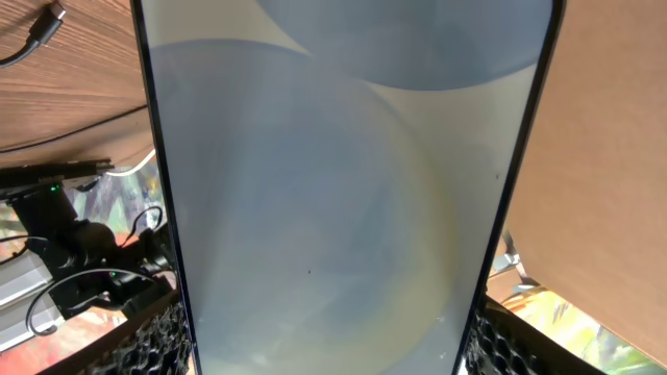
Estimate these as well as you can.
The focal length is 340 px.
Getting the TCP in line with the slim rectangular smartphone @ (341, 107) takes 0 cm to the right and 6 cm up.
